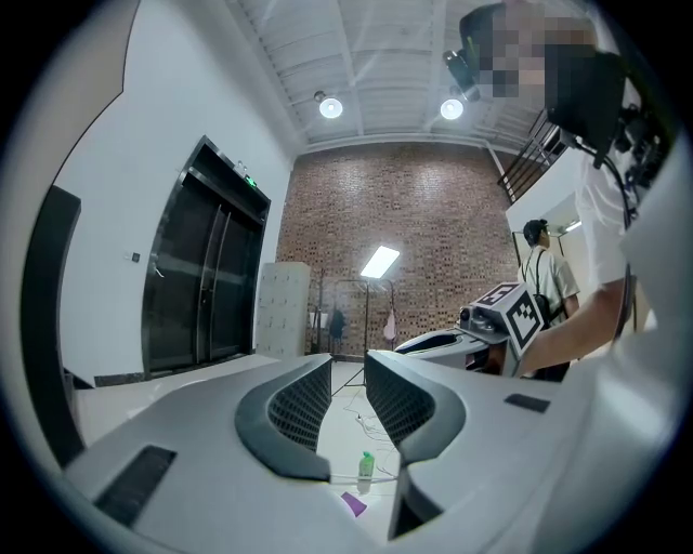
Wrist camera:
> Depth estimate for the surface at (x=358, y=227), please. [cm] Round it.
332
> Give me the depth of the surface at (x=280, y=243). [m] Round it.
3.60
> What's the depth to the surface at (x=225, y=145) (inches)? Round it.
75
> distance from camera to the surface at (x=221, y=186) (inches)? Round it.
82
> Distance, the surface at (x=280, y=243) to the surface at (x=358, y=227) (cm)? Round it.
182
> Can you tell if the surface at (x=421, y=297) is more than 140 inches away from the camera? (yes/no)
No.
